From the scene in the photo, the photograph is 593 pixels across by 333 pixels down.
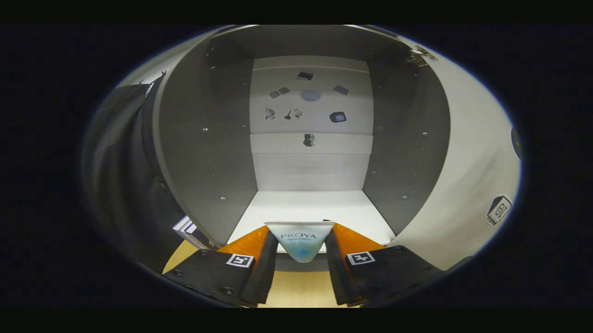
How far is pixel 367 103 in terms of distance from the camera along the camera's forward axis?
36.1 centimetres

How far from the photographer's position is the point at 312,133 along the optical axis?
0.415 m

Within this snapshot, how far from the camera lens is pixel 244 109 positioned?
368 millimetres

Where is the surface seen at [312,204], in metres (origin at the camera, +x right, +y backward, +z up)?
(0.035, -0.416, -0.102)

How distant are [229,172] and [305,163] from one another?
22.5cm

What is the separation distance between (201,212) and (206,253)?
0.174m

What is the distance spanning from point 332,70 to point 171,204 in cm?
114.9

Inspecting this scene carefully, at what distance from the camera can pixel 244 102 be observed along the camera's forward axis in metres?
0.358

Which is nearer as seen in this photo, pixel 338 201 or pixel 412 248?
pixel 412 248

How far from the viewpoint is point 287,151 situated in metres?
0.439

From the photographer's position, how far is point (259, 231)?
122 millimetres

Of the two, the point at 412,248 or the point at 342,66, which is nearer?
the point at 412,248

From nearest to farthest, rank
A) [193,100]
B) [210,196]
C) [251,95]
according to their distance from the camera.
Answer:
1. [193,100]
2. [210,196]
3. [251,95]

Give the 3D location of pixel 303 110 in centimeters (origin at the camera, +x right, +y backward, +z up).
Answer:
(1.0, -39.1, 20.0)

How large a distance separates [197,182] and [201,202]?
4.0 cm

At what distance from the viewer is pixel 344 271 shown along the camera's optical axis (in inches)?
2.44

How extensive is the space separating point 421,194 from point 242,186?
399 mm

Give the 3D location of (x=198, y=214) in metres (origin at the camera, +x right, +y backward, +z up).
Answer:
(-0.162, -0.197, -0.077)

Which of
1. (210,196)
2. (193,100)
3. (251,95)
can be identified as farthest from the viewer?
(251,95)

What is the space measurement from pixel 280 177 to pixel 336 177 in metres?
0.179

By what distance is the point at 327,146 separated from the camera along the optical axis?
42.7 cm

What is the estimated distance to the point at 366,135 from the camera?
1.312 feet

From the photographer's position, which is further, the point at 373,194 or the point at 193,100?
the point at 373,194
